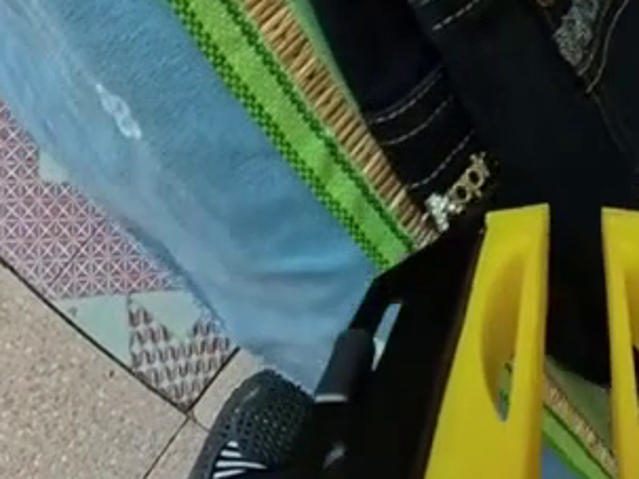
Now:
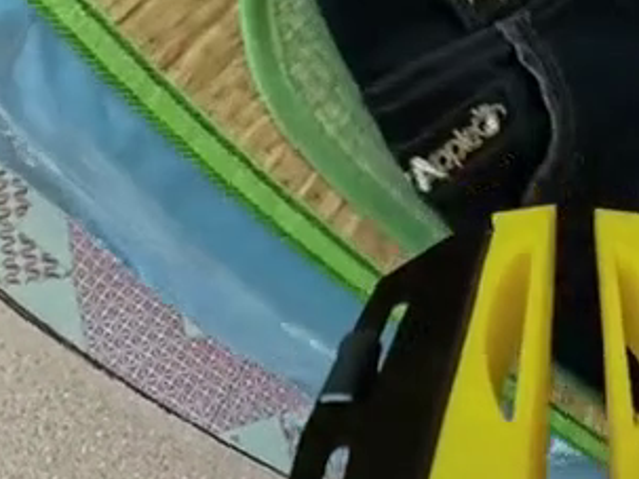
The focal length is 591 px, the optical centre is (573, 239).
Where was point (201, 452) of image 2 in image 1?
[31, 319]
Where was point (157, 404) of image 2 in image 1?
out of view
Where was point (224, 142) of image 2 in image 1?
out of view
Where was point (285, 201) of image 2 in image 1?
out of view
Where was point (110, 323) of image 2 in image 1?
out of view
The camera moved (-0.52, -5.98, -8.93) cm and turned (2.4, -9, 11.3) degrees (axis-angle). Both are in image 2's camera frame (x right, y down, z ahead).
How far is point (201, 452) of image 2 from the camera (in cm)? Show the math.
Match in image 1: (31, 319)
Lens distortion: too large to triangulate
Depth by eye ≈ 67.5 cm
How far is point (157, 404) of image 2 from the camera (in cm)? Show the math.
Match in image 1: out of view, so can't triangulate
Depth by eye ≈ 64.1 cm
